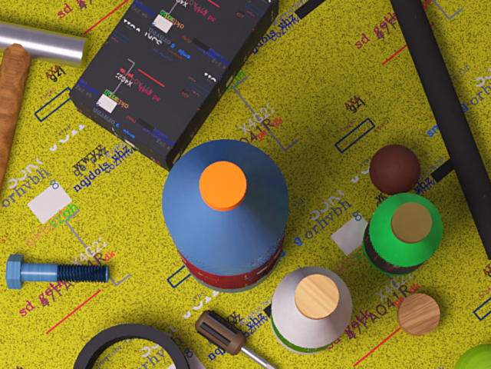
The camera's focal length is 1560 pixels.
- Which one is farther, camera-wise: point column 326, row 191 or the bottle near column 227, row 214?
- Point column 326, row 191 is farther.
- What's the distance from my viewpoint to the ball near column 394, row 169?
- It's 127 centimetres away.
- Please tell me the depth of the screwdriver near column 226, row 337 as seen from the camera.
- It's about 127 centimetres away.
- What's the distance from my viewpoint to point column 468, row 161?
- Point column 468, row 161 sits about 129 centimetres away.
